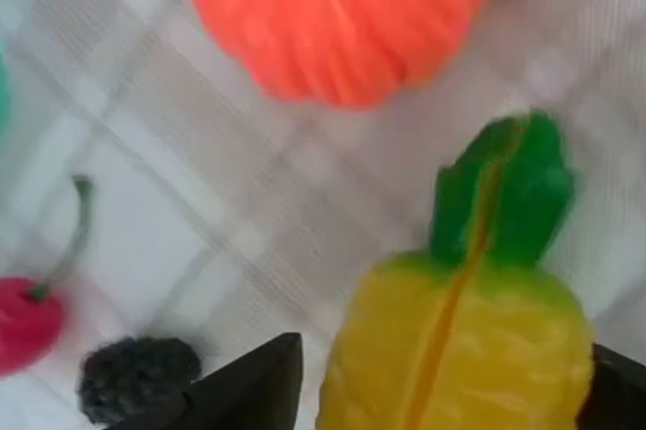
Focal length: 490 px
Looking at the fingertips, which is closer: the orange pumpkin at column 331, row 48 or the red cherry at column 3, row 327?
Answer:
The orange pumpkin.
